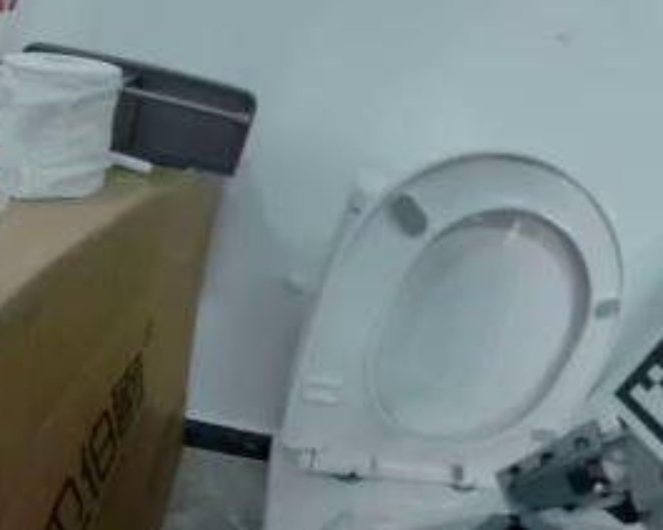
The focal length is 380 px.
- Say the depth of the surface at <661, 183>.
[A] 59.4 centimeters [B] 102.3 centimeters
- A
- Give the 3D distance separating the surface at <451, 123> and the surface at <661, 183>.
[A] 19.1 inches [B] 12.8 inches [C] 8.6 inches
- A
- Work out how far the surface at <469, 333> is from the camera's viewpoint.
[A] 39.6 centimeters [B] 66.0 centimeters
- A
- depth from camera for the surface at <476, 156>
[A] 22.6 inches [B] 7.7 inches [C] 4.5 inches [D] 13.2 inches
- D
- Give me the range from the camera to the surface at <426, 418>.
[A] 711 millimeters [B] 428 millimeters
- B
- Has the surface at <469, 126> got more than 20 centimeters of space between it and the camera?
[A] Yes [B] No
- A
